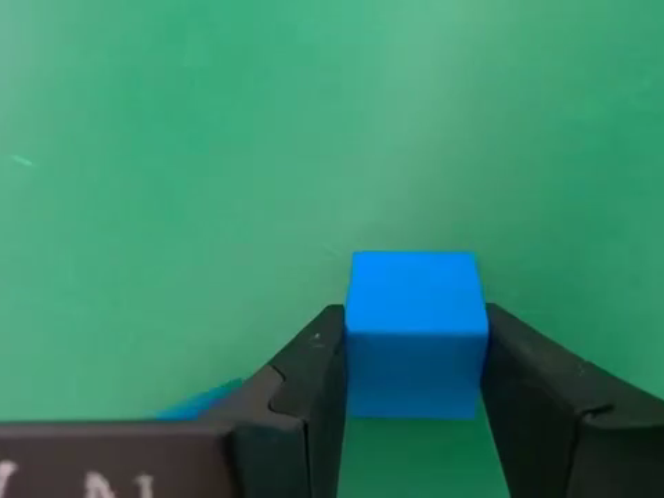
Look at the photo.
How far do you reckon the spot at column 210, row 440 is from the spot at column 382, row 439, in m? 0.083 meters
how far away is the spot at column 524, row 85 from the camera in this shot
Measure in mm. 121 millimeters
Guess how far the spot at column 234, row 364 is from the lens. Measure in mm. 117 millimeters
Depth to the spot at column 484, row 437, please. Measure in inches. 4.2 inches
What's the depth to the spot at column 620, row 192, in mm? 112 millimeters
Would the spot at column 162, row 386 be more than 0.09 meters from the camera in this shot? yes
